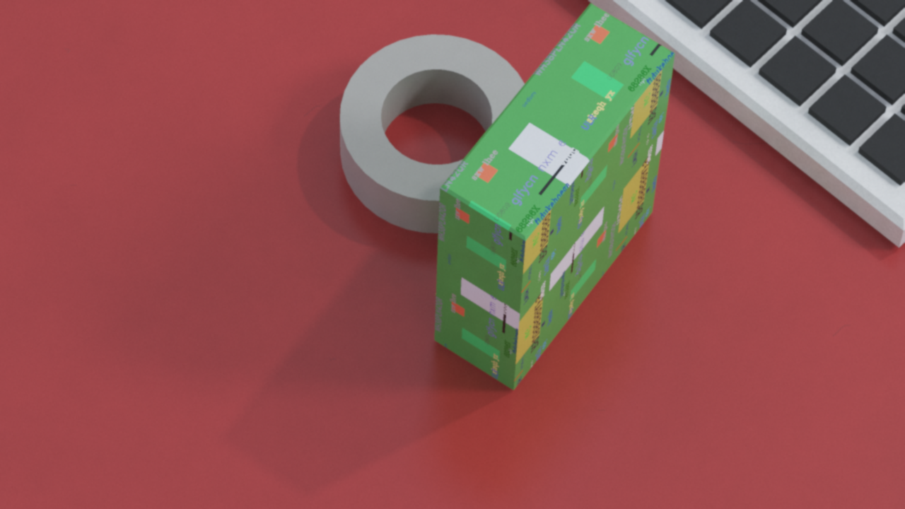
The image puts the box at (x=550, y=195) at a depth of 92.8 cm.
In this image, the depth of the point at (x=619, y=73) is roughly 94.6 cm.
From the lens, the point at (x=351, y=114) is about 101.9 cm away.
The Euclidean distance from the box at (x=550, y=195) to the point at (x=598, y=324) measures 9.0 cm.
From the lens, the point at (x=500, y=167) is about 93.2 cm away.
